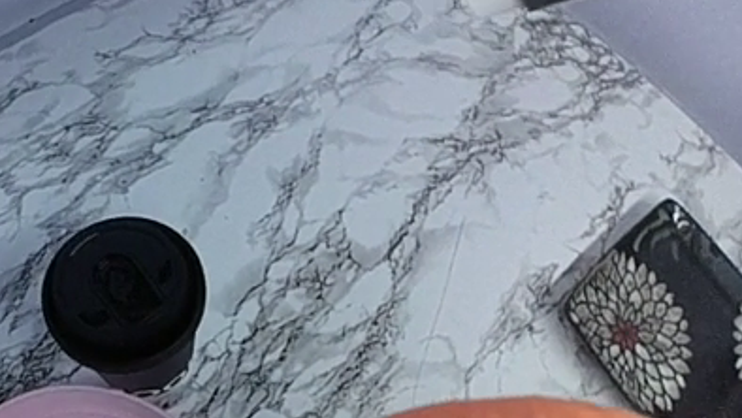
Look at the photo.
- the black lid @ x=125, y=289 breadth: 9 cm.
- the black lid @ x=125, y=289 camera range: 32 cm.
